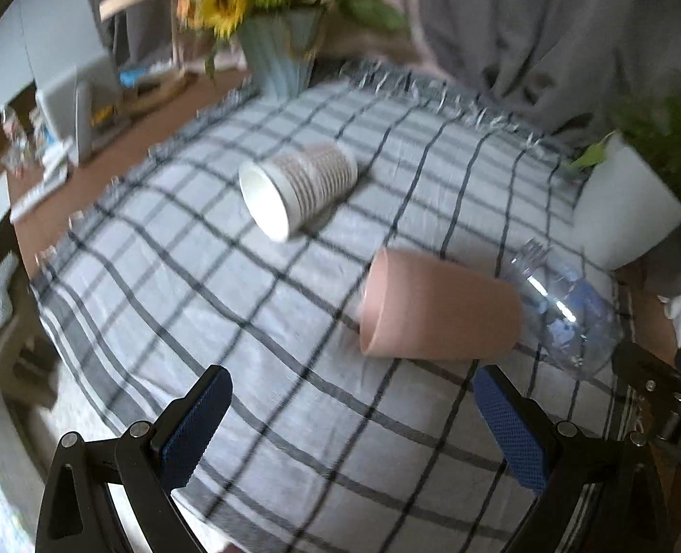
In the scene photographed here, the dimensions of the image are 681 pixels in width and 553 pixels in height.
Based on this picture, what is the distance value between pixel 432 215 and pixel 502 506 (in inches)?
11.06

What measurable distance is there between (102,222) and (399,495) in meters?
0.418

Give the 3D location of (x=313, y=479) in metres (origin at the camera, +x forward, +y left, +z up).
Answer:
(0.163, 0.020, -0.136)

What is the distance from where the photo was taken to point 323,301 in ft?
0.770

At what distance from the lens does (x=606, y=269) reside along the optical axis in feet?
0.884

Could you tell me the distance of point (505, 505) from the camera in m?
0.146

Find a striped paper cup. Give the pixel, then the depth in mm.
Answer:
(296, 188), 223 mm

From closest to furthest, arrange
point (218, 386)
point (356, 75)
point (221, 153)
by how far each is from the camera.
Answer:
point (218, 386), point (221, 153), point (356, 75)

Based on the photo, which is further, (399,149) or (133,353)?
(399,149)

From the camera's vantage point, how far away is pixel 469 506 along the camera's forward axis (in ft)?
0.491

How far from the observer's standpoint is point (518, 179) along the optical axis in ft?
1.123

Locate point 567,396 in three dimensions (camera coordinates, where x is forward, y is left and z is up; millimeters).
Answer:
(191, -205, -108)

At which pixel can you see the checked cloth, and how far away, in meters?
[308,437], 0.179 meters

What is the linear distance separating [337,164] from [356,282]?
0.106m

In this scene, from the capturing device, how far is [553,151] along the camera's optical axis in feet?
1.176

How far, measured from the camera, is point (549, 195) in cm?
33.3

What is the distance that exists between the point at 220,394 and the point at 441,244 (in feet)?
0.778

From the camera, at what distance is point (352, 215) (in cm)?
28.3

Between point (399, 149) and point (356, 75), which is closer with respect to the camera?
point (399, 149)
